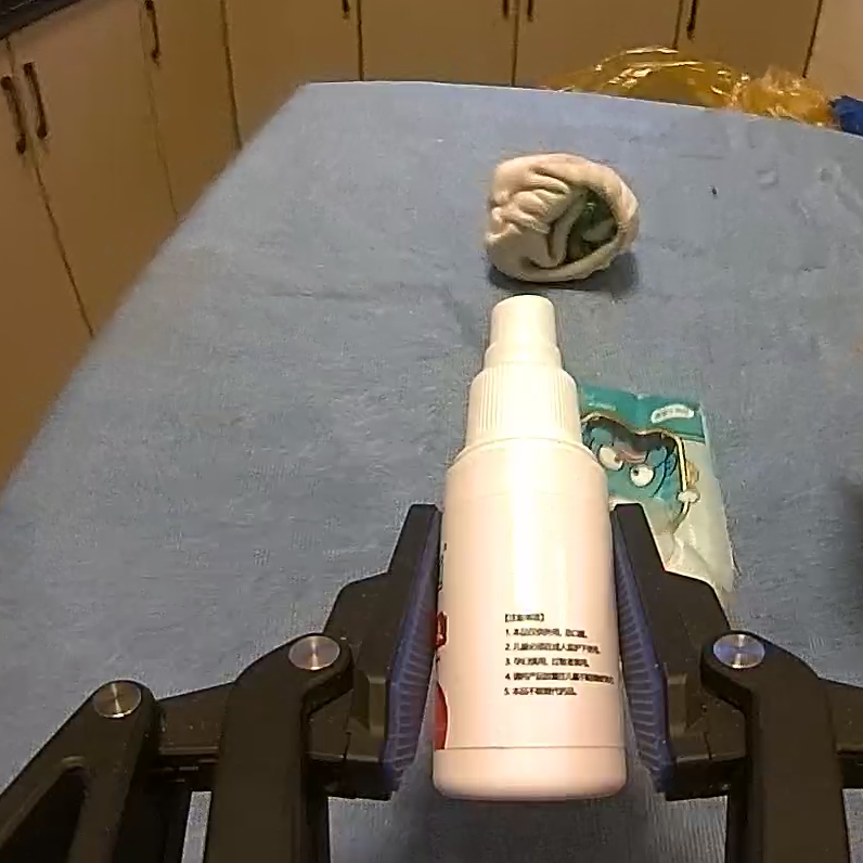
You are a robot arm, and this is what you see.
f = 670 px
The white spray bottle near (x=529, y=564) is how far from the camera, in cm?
9.8 cm.

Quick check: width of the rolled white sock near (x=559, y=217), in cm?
Somewhere near 6.2 cm.

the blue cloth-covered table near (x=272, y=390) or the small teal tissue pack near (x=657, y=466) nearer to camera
The small teal tissue pack.

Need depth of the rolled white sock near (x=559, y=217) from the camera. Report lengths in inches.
10.6 in.

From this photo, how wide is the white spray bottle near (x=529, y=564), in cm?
2.8 cm wide.

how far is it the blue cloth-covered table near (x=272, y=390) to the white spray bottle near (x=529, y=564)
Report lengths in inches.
About 6.2 in, straight-line.

